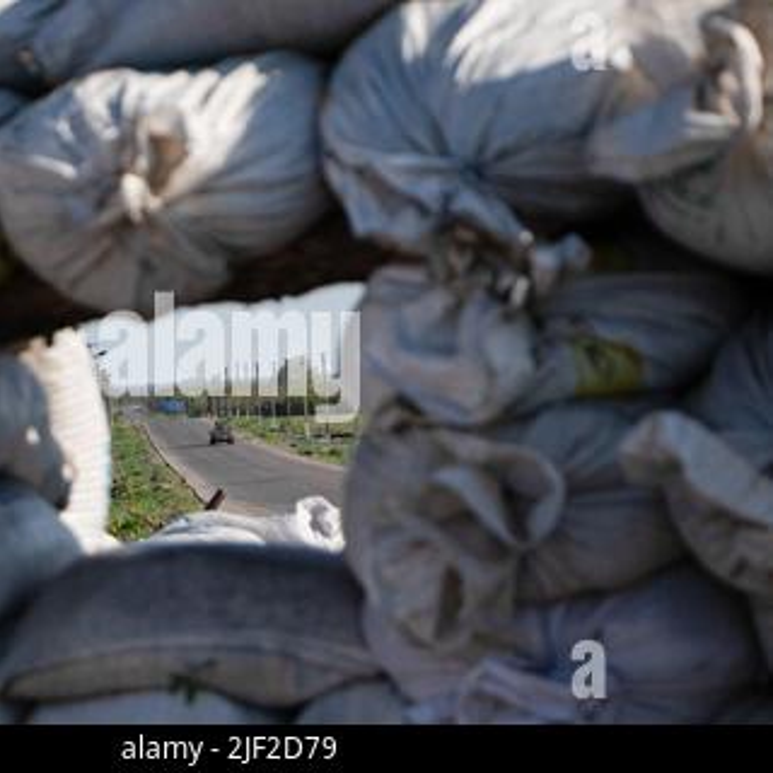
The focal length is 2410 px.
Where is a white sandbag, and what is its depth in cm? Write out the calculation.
Pixel: (192, 626)
Edges: (13, 641), (356, 617)
Span in pixels = √((356 − 13)² + (641 − 617)²) = 344 px
Actual span ≈ 49.8 cm
Depth = focal length × actual span ÷ span in pixels = 2410 × 49.8 ÷ 344 = 348.9 cm
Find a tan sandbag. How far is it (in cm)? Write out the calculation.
Pixel: (498, 518)
Edges: (349, 539), (658, 496)
Span in pixels = √((658 − 349)² + (539 − 496)²) = 312 px
Actual span ≈ 43.4 cm
Depth = focal length × actual span ÷ span in pixels = 2410 × 43.4 ÷ 312 = 335.2 cm
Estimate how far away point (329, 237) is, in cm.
342.0
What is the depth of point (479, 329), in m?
3.306
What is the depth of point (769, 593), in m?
3.309
